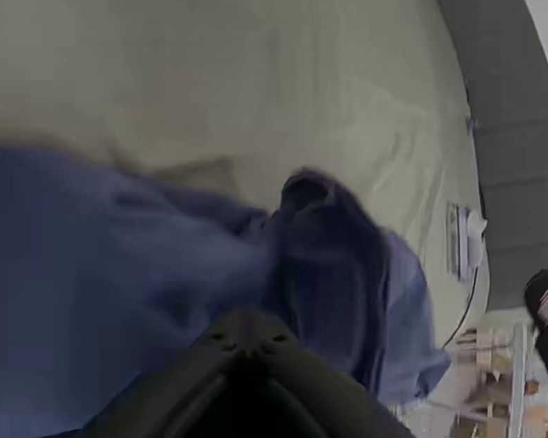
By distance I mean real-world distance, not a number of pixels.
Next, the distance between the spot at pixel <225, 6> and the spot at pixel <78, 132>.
roughly 0.135 metres
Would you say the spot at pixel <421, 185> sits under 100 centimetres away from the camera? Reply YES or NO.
YES
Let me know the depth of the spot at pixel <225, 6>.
That's 0.218 metres.
